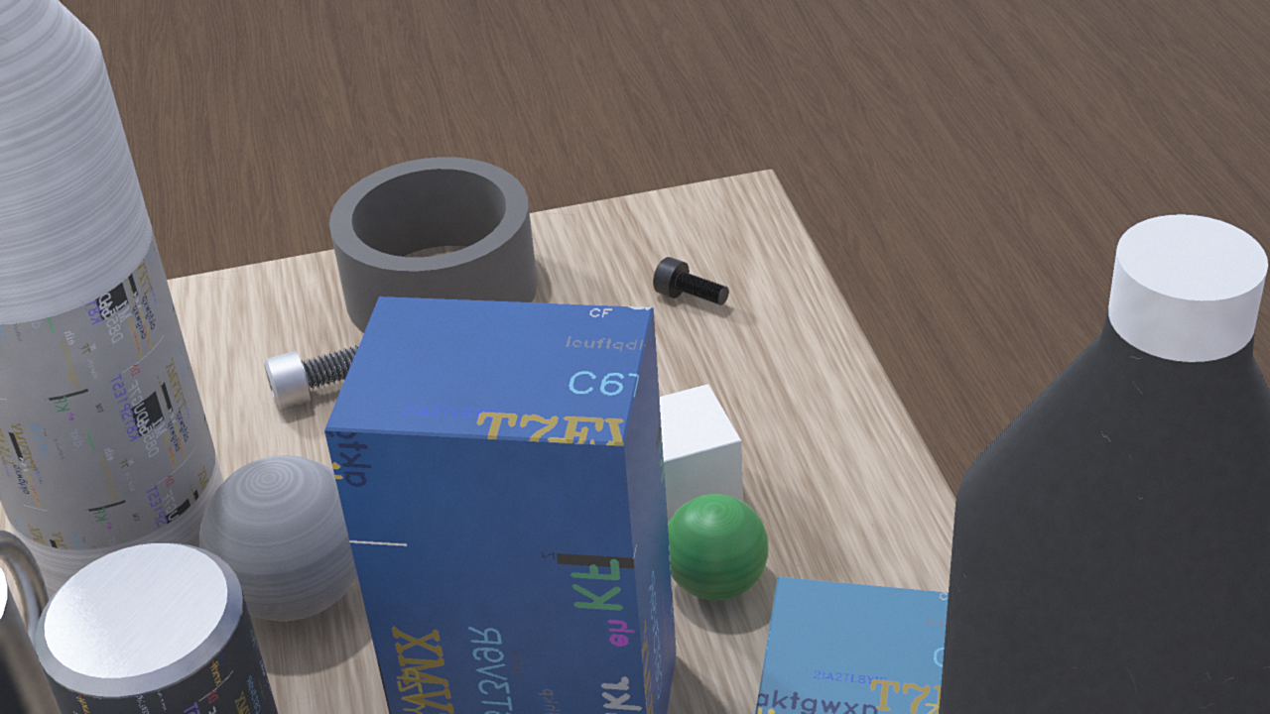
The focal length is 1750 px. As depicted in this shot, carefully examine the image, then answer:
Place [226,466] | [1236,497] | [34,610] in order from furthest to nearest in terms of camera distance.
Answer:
[226,466], [34,610], [1236,497]

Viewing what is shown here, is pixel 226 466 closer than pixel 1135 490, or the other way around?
pixel 1135 490

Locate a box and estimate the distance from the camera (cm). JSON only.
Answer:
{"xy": [509, 506], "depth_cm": 55.5}

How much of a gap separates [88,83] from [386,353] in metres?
0.15

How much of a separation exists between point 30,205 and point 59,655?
15.8 centimetres

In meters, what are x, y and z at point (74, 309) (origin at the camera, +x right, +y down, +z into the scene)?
(-0.203, -0.017, 0.634)

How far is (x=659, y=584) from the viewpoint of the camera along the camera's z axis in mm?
630

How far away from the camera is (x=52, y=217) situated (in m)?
0.61

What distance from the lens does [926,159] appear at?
2187 millimetres

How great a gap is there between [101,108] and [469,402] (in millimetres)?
182

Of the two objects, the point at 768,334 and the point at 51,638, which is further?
the point at 768,334

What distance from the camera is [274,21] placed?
101.09 inches

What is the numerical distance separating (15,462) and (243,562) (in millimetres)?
96

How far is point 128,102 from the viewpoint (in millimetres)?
2410

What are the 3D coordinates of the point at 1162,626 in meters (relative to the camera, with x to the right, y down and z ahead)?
(0.113, 0.058, 0.376)

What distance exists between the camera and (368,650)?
70.5 centimetres

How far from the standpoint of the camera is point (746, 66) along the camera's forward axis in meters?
2.39

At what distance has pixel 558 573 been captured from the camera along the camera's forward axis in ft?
1.88
